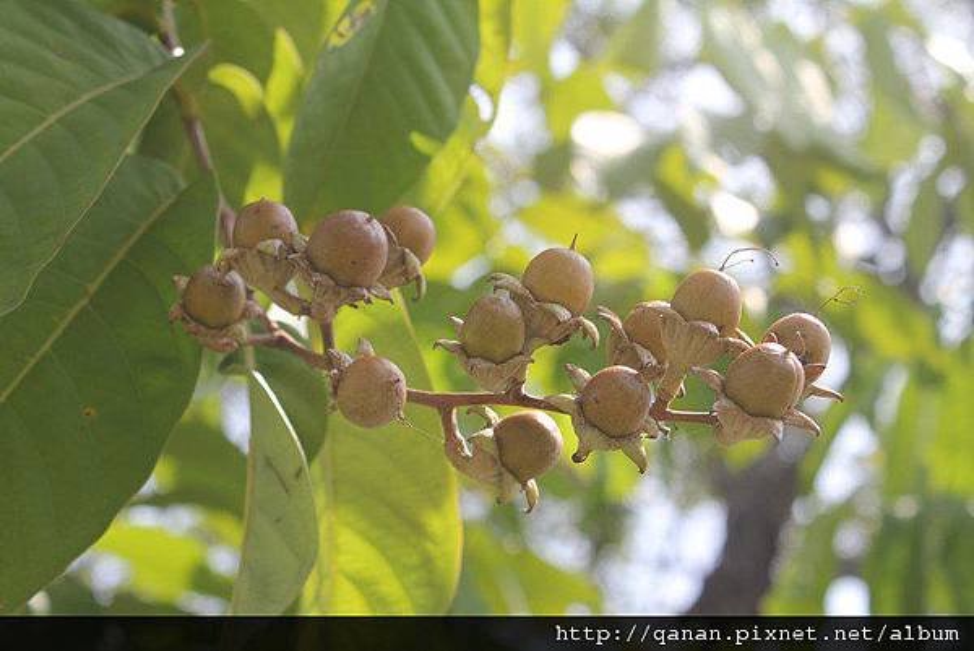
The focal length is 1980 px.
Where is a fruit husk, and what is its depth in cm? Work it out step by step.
Position in the image: (544, 317)
Endpoints: (489, 278), (596, 346)
Apparent span = √((596 − 489)² + (346 − 278)²) = 127 px
Physical span ≈ 3.2 cm
Distance = focal length × physical span / apparent span = 1980 × 3.2 / 127 = 49.9 cm
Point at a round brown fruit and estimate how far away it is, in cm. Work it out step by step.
Position in the image: (349, 249)
Endpoints: (312, 234), (385, 262)
Apparent span = √((385 − 312)² + (262 − 234)²) = 78 px
Physical span ≈ 1.9 cm
Distance = focal length × physical span / apparent span = 1980 × 1.9 / 78 = 48.2 cm
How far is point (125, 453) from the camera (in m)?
0.537
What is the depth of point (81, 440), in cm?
53.6
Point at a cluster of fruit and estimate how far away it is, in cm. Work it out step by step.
Position in the image: (512, 341)
Endpoints: (181, 278), (838, 395)
Apparent span = √((838 − 181)² + (395 − 278)²) = 667 px
Physical span ≈ 16.6 cm
Distance = focal length × physical span / apparent span = 1980 × 16.6 / 667 = 49.3 cm
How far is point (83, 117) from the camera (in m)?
0.520
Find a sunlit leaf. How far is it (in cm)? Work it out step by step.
Position in the image: (273, 512)
Endpoints: (263, 379), (273, 612)
Apparent span = √((273 − 263)² + (612 − 379)²) = 233 px
Physical span ≈ 6.0 cm
Distance = focal length × physical span / apparent span = 1980 × 6.0 / 233 = 51.0 cm
